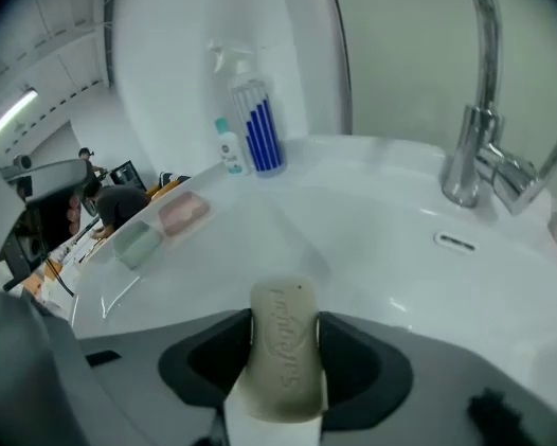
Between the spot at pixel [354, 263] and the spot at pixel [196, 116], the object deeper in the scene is the spot at pixel [196, 116].
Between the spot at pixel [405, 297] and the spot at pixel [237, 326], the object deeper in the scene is the spot at pixel [405, 297].
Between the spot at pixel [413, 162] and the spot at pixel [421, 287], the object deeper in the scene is the spot at pixel [413, 162].
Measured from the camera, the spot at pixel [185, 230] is 0.24m away.
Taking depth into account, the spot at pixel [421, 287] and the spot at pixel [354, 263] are 0.10m apart.
